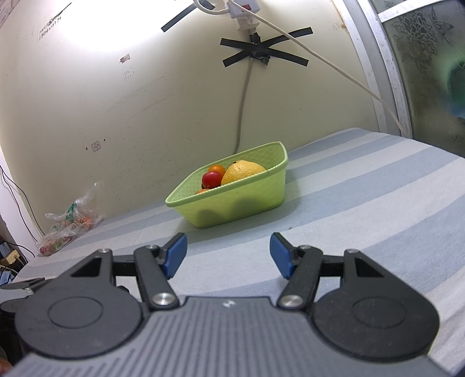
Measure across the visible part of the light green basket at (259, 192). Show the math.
Actual size ≈ 14.7 cm
Edges: (173, 207), (285, 170)
Size in pixels = sqrt((285 - 173)^2 + (207 - 170)^2) = 118 px
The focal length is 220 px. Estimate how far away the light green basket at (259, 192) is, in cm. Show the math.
Distance from the camera = focal length * actual size / size in pixels = 220 * 14.7 / 118 = 27.4 cm
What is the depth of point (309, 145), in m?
0.473
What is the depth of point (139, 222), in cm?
43.4
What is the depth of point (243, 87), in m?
0.464
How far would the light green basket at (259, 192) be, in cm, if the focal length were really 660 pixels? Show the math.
Distance from the camera = focal length * actual size / size in pixels = 660 * 14.7 / 118 = 82.2 cm
